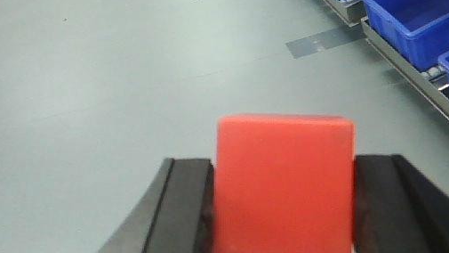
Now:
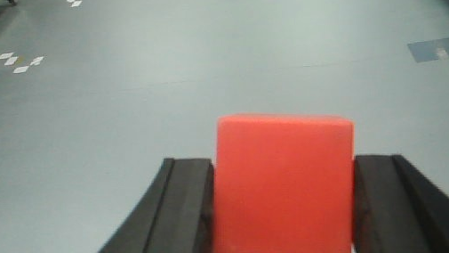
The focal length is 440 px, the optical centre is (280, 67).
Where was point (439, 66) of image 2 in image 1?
[315, 58]
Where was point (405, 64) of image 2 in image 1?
[285, 61]
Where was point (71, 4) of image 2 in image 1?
out of view
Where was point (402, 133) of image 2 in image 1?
hidden
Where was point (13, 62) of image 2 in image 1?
out of view
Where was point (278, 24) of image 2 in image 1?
[164, 41]
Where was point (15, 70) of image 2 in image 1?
out of view
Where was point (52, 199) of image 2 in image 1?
out of view
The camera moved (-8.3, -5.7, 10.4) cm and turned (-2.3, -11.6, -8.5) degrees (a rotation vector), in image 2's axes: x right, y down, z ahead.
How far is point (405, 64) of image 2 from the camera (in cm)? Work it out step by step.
Same point in image 1: (285, 61)
Lens distortion: small
Without the rotation = (285, 61) rotated by (2.3, 11.6, 8.5) degrees = (377, 51)
Parallax in x = 377 − 405 = -28 px
Pixels from centre = 377 − 280 = 97 px
Depth = (focal length × move right − pixels from centre × move ahead) / parallax = (440 × (-8.3) − 97 × 10.4) / (-28) = (-3652 − 1008.8) / (-28) = -4660.8 / (-28) = 166.5 cm
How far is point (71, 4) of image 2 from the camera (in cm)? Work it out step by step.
Same point in image 1: out of view, so can't triangulate
Depth by eye ≈ 254.2 cm
